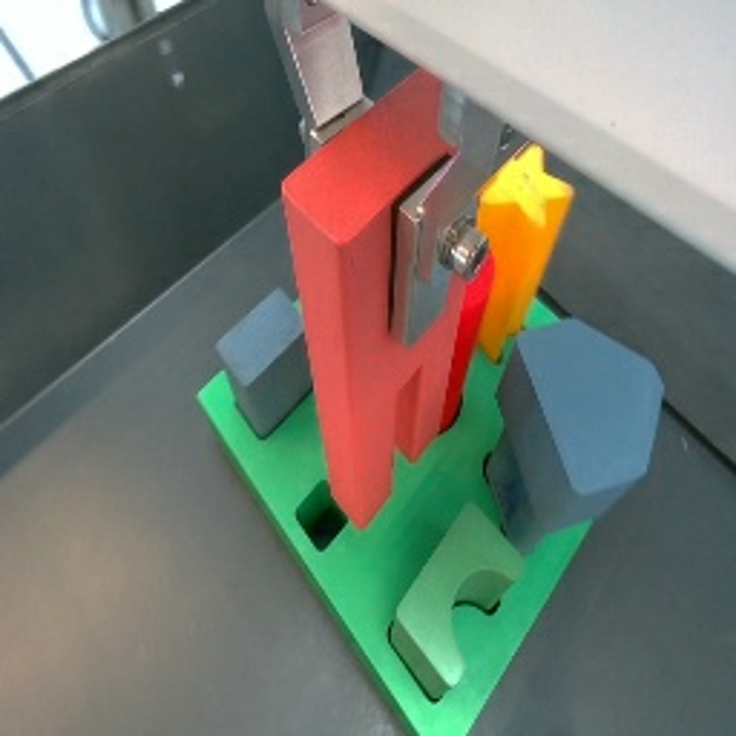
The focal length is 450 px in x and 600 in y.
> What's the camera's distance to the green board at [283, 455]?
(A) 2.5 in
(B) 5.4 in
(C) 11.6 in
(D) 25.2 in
C
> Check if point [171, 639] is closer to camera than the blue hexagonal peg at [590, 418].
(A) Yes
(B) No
B
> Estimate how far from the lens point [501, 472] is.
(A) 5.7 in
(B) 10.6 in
B
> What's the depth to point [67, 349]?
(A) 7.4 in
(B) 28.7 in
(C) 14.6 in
C
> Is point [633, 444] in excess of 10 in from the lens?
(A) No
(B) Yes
A
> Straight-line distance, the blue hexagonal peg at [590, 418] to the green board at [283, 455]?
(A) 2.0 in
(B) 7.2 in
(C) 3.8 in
B
